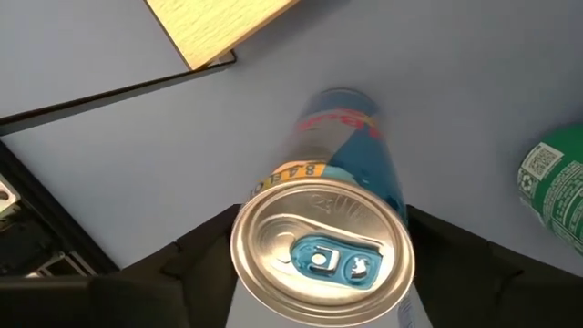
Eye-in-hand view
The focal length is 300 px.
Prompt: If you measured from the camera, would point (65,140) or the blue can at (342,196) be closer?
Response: the blue can at (342,196)

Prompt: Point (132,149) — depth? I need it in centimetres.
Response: 23.0 cm

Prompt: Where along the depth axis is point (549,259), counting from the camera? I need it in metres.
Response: 0.211 m

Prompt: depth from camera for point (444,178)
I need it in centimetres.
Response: 20.1 cm

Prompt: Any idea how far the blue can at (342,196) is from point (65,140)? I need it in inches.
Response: 10.0 in

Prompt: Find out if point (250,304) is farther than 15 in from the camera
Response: no

